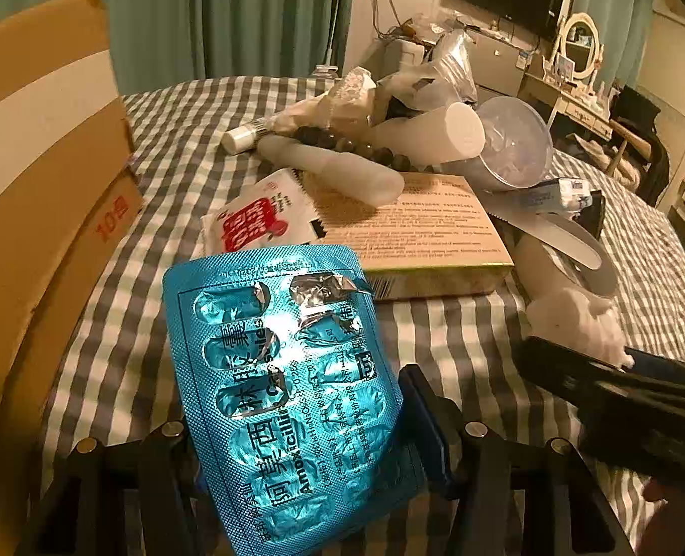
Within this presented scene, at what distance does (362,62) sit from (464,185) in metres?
1.756

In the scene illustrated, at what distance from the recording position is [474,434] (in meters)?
0.072

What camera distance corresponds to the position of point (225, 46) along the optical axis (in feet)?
4.388

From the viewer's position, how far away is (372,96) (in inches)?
6.35

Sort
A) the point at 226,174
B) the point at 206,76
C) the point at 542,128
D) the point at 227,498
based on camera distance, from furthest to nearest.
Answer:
the point at 206,76
the point at 226,174
the point at 542,128
the point at 227,498

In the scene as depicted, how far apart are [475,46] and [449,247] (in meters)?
1.571

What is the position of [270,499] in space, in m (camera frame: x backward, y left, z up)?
(-0.066, 0.019, -0.060)

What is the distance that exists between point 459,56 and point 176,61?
5.777 feet

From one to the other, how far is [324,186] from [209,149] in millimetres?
119

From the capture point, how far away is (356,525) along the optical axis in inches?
2.87

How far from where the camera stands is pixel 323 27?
1.328 metres

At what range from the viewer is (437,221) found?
154 mm

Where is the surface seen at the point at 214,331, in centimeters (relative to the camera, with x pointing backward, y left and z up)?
(-7.9, 3.5, -1.5)

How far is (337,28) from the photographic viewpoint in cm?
133.4

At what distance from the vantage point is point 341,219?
5.69 inches

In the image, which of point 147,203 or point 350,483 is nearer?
point 350,483

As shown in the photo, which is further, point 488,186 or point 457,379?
point 488,186

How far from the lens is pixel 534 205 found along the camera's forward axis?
0.556 feet

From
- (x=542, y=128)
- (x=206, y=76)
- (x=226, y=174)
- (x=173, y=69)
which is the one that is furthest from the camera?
(x=206, y=76)

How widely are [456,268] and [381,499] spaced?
4.08 inches

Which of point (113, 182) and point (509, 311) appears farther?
point (509, 311)

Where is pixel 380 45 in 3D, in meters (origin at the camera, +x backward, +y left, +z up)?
(-1.382, -0.234, 1.316)

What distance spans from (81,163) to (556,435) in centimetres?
24.8
